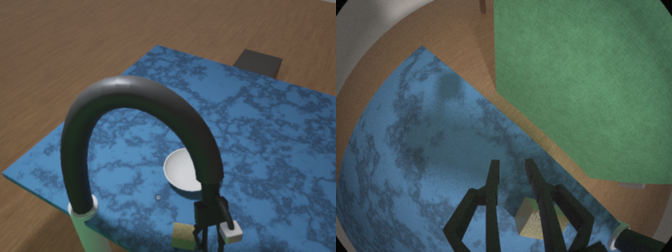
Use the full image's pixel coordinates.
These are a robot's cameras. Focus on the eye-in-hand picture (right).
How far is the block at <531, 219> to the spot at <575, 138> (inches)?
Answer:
Roughly 28 in.
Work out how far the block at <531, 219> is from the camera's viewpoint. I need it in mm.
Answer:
Roughly 129 mm.
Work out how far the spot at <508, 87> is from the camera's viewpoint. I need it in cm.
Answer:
Roughly 85 cm.
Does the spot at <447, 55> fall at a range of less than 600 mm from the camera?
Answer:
No.
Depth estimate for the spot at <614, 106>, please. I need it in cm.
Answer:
Roughly 33 cm.
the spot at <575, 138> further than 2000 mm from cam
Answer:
No.
